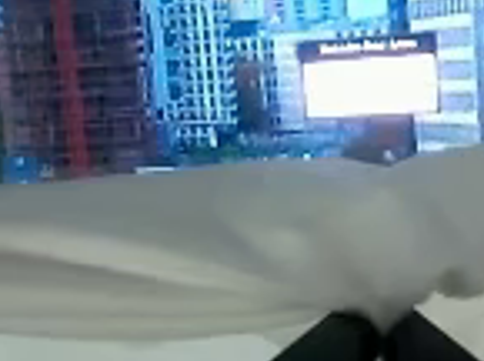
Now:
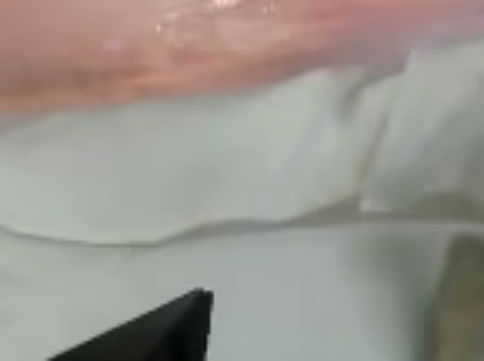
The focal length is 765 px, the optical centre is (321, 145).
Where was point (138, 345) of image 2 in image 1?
on the gripper
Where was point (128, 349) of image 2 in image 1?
on the gripper
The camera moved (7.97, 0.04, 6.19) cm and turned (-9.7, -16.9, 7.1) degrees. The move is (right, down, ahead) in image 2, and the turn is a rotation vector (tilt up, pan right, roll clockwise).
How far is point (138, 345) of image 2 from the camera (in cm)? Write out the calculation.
Same point in image 1: it moves with the camera, so can't triangulate
Estimated depth ≈ 12.9 cm
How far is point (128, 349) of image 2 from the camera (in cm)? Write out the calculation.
Same point in image 1: it moves with the camera, so can't triangulate
Estimated depth ≈ 12.6 cm
